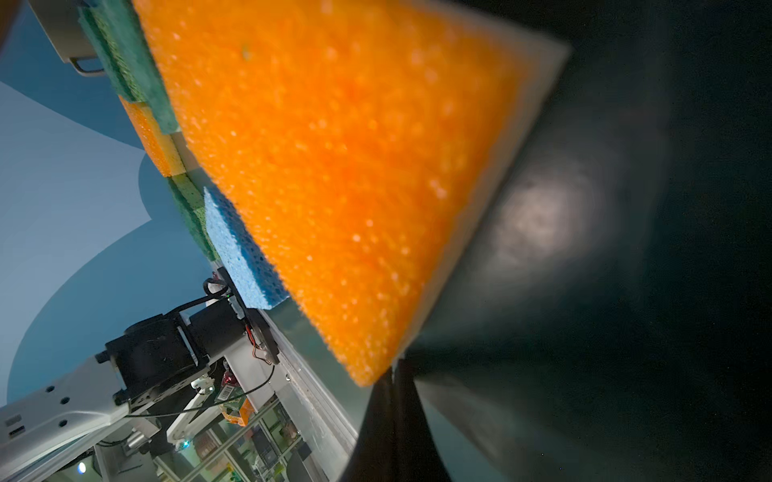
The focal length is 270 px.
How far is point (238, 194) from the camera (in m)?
0.086
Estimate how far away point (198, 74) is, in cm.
7.1
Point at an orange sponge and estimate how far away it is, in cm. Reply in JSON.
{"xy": [157, 143], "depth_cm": 28.4}
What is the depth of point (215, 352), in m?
0.372
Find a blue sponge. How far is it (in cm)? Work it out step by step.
Location: (253, 275)
Opposite edges: (204, 191), (272, 308)
Size in the image = √((272 - 204)² + (308 - 191)²) = 135 px
Real size ≈ 7.5 cm
Distance from the camera = focal length × real size / size in the image = 270 × 7.5 / 135 = 15.0 cm
